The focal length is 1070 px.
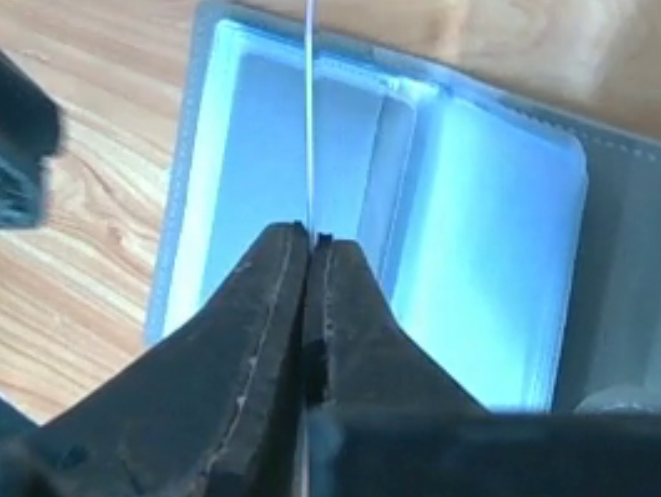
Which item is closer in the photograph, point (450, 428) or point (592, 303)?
point (450, 428)

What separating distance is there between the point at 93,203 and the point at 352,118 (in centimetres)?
11.4

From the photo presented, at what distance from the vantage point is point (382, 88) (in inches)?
9.62

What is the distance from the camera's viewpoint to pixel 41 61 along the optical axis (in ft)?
1.116

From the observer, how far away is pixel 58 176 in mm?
341

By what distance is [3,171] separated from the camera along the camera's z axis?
206 mm

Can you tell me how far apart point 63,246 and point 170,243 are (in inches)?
2.17

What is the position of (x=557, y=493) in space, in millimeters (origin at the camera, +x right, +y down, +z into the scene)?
(7, 7, 33)

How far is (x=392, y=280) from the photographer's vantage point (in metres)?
0.248

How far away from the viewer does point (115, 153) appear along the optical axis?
0.322 m

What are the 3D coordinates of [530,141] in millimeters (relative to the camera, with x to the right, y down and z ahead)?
(41, -22, 217)

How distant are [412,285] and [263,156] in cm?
5.4

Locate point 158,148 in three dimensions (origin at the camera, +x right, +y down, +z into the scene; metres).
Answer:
(-0.050, -0.029, 0.311)

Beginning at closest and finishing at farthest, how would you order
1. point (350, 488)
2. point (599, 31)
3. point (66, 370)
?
point (350, 488), point (599, 31), point (66, 370)

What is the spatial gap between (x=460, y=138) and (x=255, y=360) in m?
0.143

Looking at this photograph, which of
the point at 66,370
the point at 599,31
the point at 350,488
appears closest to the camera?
the point at 350,488

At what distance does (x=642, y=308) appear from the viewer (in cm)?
22.0

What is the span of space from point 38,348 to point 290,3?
0.500 feet

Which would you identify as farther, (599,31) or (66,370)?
(66,370)

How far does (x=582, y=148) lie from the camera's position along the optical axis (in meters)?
0.223

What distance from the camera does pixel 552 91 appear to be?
0.231m

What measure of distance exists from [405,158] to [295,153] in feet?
0.106
